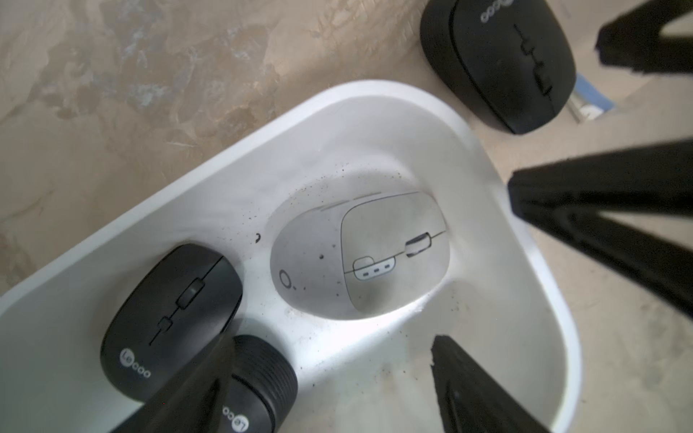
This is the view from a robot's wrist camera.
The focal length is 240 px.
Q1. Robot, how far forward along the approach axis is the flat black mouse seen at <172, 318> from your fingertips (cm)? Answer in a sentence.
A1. The along-axis distance from the fingertips to the flat black mouse seen at <172, 318> works out to 3.3 centimetres.

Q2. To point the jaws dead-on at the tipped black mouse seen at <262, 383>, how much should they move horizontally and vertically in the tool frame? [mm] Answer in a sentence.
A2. The alignment correction needed for the tipped black mouse seen at <262, 383> in the tool frame is 41 millimetres to the left and 56 millimetres down.

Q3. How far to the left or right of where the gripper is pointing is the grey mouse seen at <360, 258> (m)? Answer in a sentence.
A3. The arm's lateral step to align the jaws with the grey mouse seen at <360, 258> is 0.012 metres to the right.

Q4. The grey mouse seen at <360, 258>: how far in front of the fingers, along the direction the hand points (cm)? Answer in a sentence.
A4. The gripper's remaining advance to be level with the grey mouse seen at <360, 258> is 3.9 centimetres.

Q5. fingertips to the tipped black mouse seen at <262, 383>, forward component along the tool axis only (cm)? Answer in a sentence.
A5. The gripper's remaining advance to be level with the tipped black mouse seen at <262, 383> is 1.9 centimetres.

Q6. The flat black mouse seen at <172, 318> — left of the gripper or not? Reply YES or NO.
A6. YES

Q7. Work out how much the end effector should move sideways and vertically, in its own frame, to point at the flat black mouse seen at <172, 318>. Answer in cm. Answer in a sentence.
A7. The in-plane displacement from the gripper axis to the flat black mouse seen at <172, 318> amounts to 9.1 centimetres to the left and 2.4 centimetres down.

